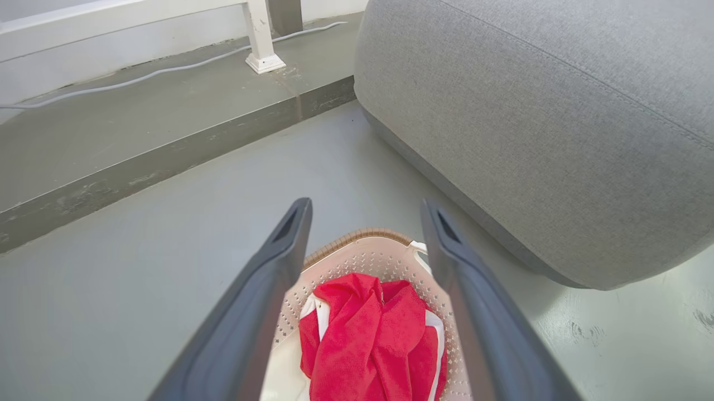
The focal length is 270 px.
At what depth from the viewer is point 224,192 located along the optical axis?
511 millimetres

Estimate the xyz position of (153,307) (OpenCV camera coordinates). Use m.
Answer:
(-0.299, 0.170, 0.388)

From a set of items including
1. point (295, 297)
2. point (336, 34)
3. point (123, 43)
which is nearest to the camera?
point (295, 297)

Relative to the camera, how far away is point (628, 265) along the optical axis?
29.1 centimetres

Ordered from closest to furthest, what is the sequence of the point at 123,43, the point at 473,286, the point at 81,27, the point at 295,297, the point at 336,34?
the point at 473,286 → the point at 295,297 → the point at 81,27 → the point at 123,43 → the point at 336,34

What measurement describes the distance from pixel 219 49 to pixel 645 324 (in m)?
1.053

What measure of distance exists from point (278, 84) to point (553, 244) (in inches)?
23.16

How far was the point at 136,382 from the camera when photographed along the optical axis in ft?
1.097

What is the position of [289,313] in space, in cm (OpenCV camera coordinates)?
(-8.5, 15.6, 34.6)

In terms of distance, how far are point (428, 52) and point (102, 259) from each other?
1.928 ft

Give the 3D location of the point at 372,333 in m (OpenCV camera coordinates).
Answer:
(0.017, 0.151, 0.289)

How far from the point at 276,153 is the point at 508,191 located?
0.440 meters

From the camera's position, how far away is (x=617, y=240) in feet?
0.919

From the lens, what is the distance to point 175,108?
1.745 feet

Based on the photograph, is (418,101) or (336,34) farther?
(336,34)

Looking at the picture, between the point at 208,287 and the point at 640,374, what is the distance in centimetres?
68.1

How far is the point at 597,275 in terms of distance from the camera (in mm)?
322

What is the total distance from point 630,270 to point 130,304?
2.158 feet

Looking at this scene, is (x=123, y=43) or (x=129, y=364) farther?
(x=123, y=43)

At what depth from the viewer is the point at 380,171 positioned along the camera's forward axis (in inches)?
22.68

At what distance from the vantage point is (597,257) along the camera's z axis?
30.6 cm

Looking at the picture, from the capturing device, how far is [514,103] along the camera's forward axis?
0.989 ft

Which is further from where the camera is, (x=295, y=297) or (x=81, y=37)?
(x=81, y=37)
